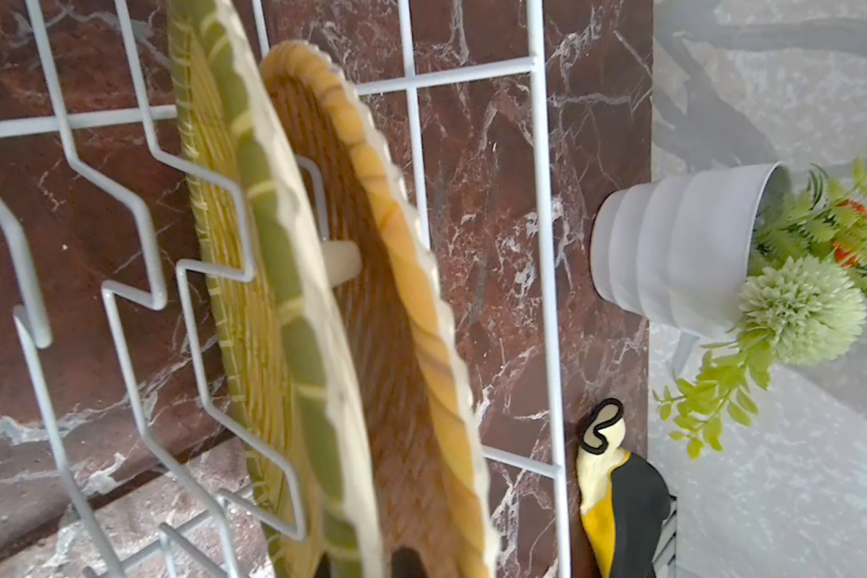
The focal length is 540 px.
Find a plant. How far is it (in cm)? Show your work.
Pixel: (833, 272)
Edge pixels: (767, 209), (845, 351)
Size in the image = √((845 − 767)² + (351 − 209)²) = 162 px
Real size ≈ 9.8 cm
Depth = focal length × real size ÷ size in the image = 540 × 9.8 ÷ 162 = 32.7 cm
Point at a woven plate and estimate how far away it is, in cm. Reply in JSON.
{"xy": [328, 442], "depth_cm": 6.6}
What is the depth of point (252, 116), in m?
0.073
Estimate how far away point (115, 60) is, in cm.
19.6
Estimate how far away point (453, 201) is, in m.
0.329
